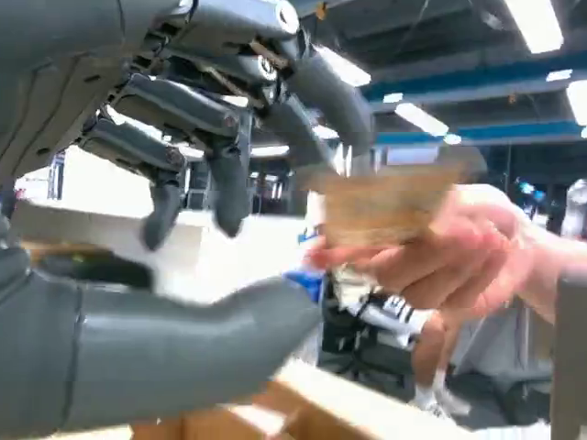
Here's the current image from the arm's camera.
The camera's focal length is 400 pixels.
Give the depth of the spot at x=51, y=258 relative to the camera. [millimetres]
Approx. 982 millimetres.
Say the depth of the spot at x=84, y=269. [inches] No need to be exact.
Approx. 37 inches.
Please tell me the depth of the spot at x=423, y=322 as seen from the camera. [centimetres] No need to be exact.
Approx. 167 centimetres.
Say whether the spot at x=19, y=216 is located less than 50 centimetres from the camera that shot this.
No.
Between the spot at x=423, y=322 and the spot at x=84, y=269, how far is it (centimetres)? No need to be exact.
Approx. 132 centimetres.
